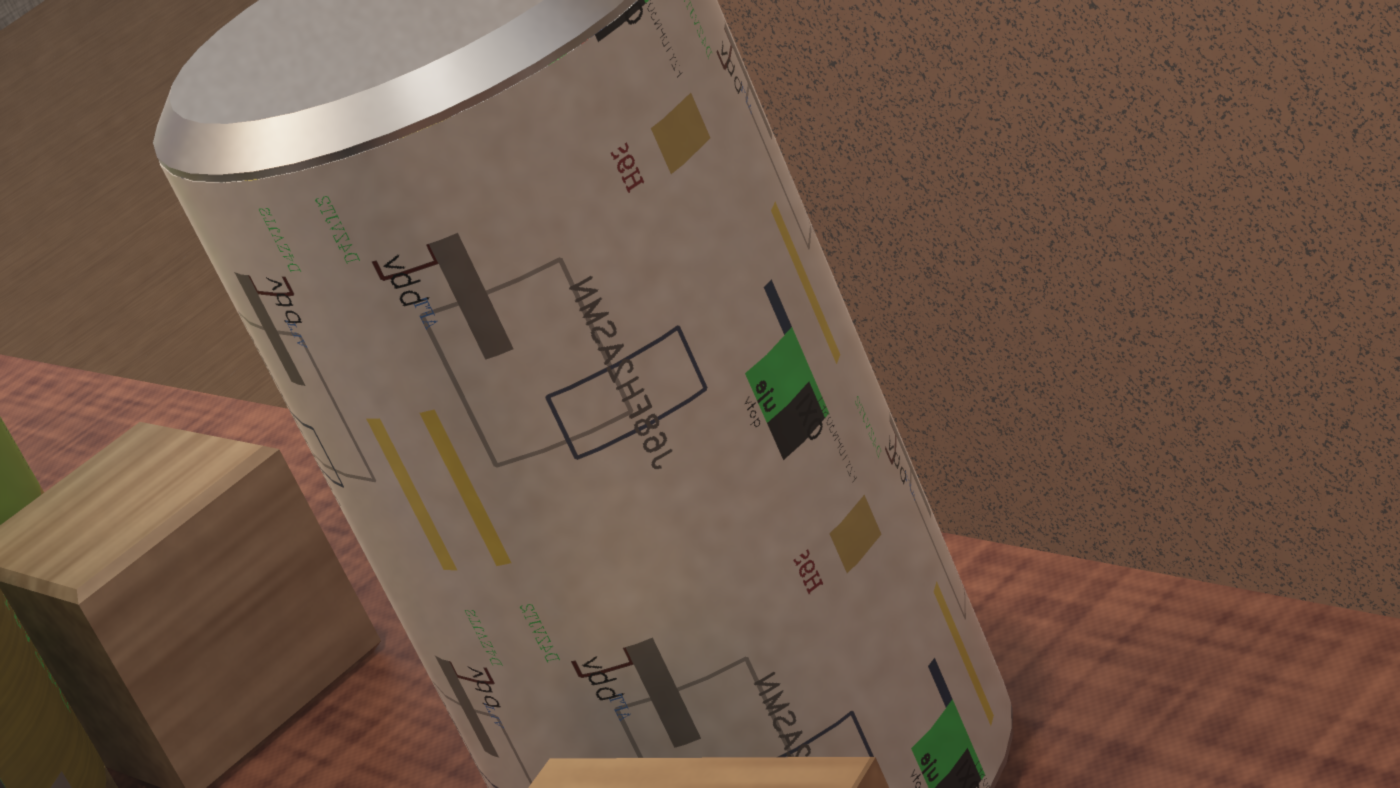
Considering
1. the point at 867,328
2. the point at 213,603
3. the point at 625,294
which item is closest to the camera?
the point at 625,294

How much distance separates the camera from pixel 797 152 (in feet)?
3.098

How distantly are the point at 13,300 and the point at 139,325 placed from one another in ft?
0.916

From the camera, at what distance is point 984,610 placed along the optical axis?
410 millimetres

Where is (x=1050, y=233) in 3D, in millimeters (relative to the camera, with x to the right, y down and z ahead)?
(105, -48, 878)

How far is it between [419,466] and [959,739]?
0.078m

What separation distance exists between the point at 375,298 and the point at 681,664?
0.186ft

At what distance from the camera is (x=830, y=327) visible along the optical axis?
1.131ft

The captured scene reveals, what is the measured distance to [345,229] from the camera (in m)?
0.314

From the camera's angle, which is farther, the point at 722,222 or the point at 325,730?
the point at 325,730

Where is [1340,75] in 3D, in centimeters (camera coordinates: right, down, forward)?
(16.6, -8.2, 75.8)

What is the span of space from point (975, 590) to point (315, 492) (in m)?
0.159

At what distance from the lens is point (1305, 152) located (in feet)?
2.570

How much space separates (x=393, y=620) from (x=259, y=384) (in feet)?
7.195

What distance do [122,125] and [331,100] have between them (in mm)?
3277

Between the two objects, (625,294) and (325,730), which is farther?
(325,730)

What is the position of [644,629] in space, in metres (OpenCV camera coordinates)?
(-0.006, 0.027, 0.335)

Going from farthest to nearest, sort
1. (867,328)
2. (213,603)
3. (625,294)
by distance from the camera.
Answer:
(867,328) → (213,603) → (625,294)

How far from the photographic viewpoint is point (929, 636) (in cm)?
35.6

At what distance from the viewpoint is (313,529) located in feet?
1.503

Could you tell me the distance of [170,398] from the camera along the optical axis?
59.7 centimetres

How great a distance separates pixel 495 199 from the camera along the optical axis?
1.023 feet

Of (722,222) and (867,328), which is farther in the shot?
(867,328)
